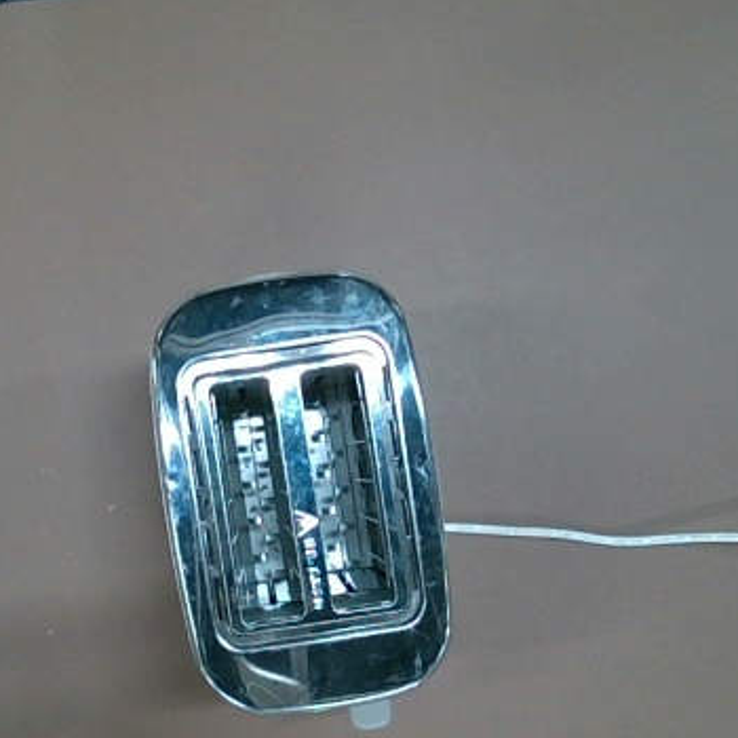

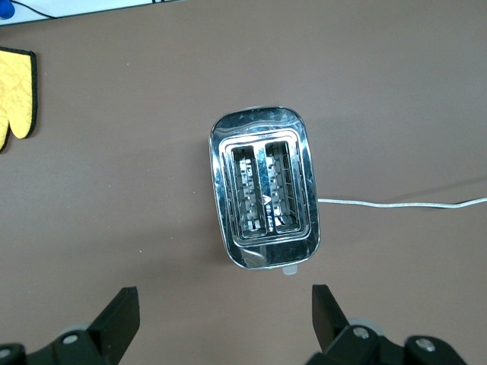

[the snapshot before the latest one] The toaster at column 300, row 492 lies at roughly 46.0 cm from the camera.
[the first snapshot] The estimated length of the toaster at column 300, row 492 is 24.6 cm.
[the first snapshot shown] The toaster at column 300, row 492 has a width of 15.5 cm.
